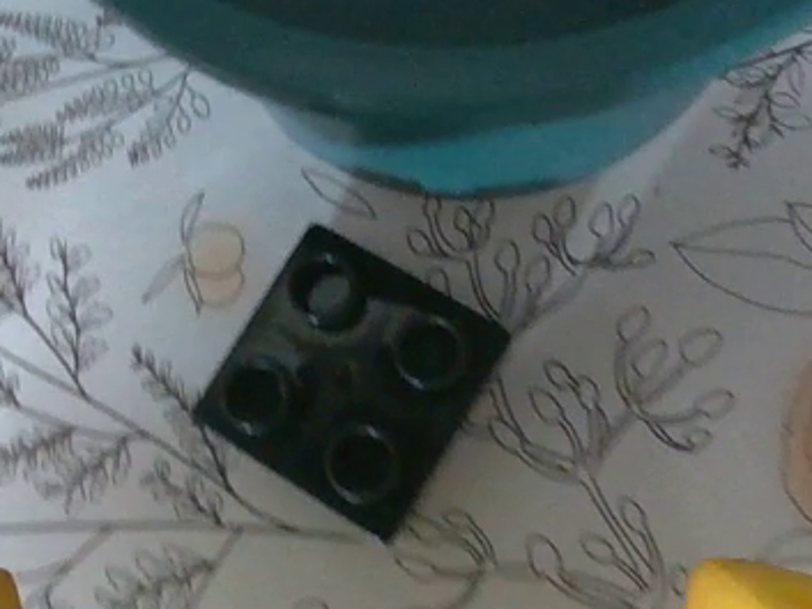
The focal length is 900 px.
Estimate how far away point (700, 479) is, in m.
0.125
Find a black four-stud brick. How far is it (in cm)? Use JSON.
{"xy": [348, 382], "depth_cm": 11.6}
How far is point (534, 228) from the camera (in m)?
0.137
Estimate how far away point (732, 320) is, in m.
0.130
